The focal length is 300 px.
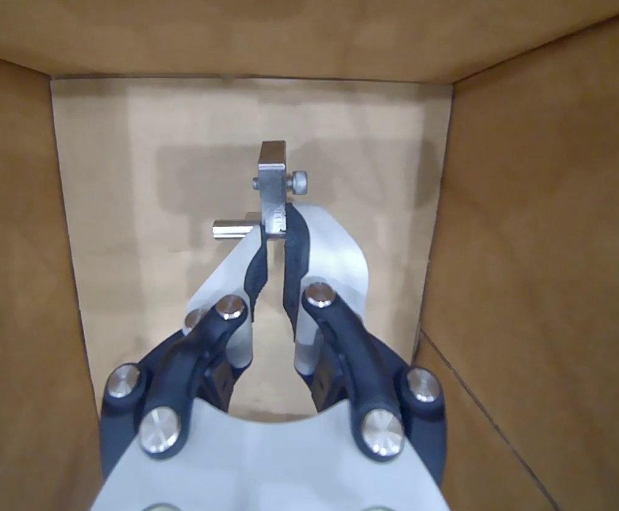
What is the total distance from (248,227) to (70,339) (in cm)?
14.0

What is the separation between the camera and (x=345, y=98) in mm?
146

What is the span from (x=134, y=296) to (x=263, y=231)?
4.32 inches

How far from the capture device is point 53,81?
0.130 metres

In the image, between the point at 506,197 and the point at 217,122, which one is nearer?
the point at 506,197

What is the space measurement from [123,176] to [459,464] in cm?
22.7

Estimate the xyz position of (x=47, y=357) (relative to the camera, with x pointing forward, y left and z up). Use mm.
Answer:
(150, 145, -58)

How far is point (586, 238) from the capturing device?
0.275 ft

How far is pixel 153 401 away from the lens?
6.2cm

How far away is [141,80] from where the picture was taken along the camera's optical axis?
0.445 ft

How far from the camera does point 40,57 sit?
0.102 meters

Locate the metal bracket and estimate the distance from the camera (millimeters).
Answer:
(272,174), 113 millimeters

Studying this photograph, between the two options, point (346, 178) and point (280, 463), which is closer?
point (280, 463)

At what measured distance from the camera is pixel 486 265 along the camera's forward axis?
5.08 inches

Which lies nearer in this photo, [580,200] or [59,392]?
[580,200]

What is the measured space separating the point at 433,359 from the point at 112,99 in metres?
0.227

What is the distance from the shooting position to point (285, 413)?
210 mm

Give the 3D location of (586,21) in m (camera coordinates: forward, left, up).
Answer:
(0.068, -0.073, 0.060)
